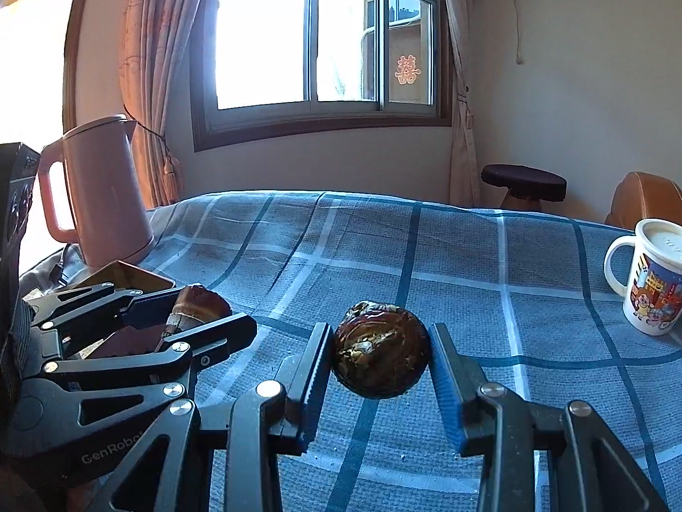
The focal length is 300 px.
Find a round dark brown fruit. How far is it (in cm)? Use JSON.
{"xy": [380, 350], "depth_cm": 10.0}
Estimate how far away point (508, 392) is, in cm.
7.4
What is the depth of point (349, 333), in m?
0.111
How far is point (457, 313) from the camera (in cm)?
26.7
